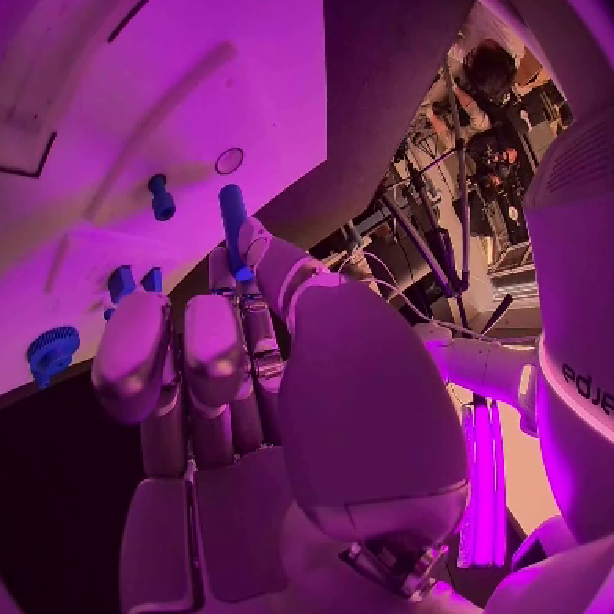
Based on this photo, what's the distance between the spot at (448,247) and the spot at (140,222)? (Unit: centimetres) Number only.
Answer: 71.6
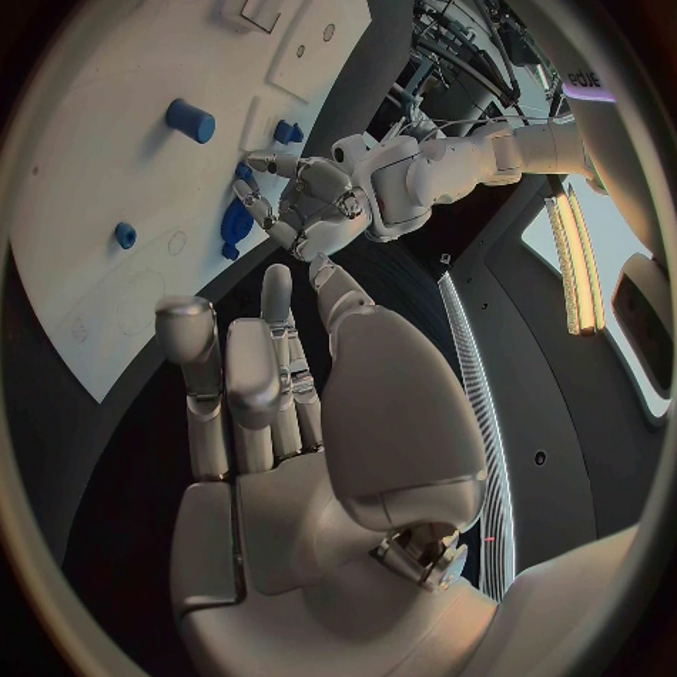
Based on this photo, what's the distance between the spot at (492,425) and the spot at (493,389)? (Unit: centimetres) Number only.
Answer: 27.5
